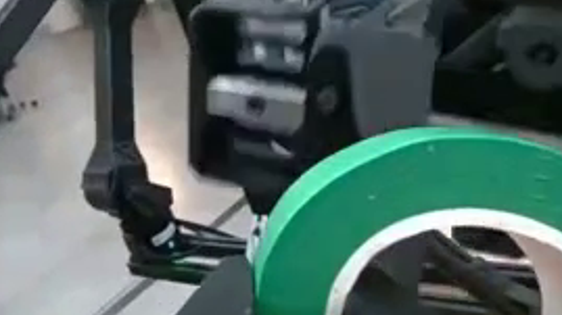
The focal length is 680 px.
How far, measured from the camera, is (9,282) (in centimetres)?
311.8

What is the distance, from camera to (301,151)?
19.2cm

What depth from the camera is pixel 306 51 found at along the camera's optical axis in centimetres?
19.1

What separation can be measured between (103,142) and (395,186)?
2.342 feet

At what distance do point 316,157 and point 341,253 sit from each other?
9.0 centimetres

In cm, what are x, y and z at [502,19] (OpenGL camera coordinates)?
(5.8, 3.6, -18.4)

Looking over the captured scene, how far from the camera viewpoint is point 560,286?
4.13 inches

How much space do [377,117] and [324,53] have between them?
0.070ft

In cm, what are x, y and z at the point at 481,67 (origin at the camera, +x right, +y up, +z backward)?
(5.2, 2.4, -18.5)

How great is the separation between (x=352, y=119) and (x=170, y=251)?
0.709 metres

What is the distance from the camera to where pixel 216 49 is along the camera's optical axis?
197 millimetres

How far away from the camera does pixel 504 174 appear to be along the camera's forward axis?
96 mm

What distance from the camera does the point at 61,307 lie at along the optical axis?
2791 mm

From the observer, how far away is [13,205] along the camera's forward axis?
13.052 ft

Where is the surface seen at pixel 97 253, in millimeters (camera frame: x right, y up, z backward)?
(-878, -457, -3151)

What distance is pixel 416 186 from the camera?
95 mm

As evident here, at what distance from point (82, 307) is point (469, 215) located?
284.8 cm
